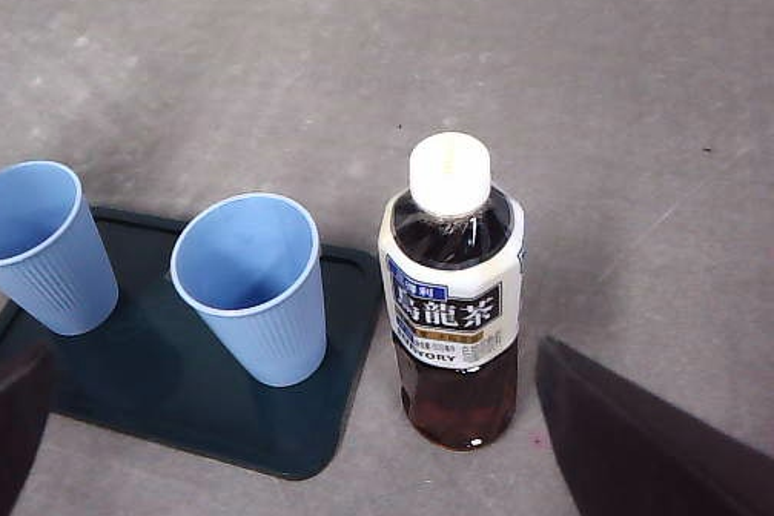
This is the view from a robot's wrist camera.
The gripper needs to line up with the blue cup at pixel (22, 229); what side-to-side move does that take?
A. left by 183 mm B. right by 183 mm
A
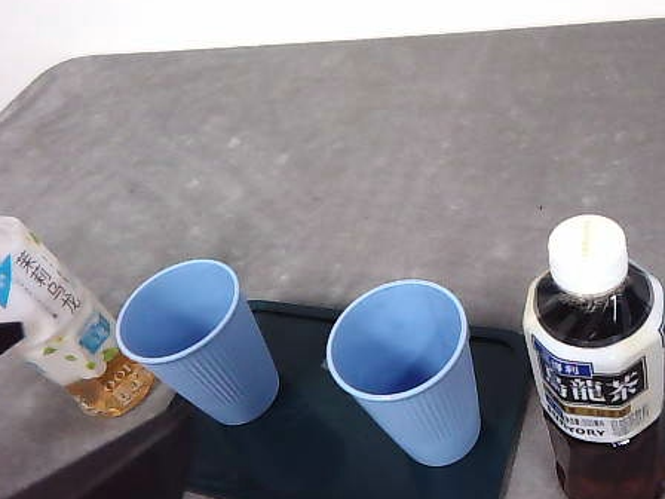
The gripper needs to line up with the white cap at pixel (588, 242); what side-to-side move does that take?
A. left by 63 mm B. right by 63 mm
B
